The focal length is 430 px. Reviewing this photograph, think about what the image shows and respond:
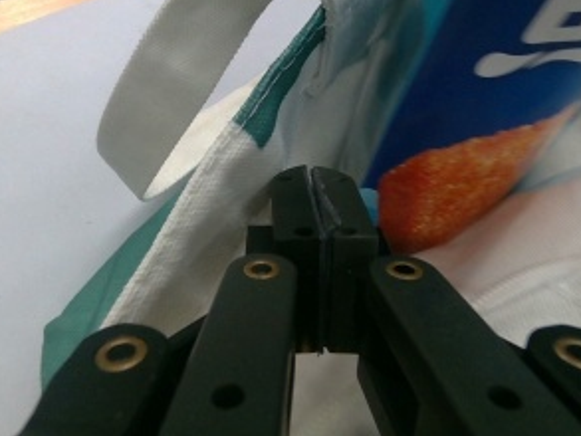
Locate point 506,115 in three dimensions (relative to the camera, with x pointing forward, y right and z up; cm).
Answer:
(11.8, 5.9, 2.8)

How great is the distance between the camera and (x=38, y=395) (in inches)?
6.61

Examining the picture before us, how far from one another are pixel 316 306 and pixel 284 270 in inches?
0.58

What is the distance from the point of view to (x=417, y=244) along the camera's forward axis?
0.170 metres

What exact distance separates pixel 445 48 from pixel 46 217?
0.194 m

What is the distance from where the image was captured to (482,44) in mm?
96

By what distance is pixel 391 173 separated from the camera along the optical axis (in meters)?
0.128

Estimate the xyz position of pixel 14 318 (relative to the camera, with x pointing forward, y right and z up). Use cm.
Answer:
(18.2, -11.9, -4.3)

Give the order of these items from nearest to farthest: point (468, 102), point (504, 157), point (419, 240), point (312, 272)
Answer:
point (312, 272) < point (468, 102) < point (504, 157) < point (419, 240)

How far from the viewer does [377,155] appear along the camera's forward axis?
0.392 feet

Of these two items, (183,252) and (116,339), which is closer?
(116,339)

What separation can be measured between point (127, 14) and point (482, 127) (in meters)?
0.262

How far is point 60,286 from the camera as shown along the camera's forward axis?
0.191 metres

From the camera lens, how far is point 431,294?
7.0 cm

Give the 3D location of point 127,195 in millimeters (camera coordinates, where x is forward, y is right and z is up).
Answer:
(219, -83, 12)

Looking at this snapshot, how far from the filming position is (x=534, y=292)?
171 mm

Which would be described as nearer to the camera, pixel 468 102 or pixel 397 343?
pixel 397 343

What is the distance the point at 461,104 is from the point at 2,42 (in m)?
0.282

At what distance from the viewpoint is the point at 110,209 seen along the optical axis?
21.3cm

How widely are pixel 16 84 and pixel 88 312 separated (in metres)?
0.166

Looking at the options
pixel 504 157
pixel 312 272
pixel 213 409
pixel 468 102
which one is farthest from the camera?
pixel 504 157

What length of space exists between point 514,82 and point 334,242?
0.217 feet

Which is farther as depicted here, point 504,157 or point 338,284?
point 504,157
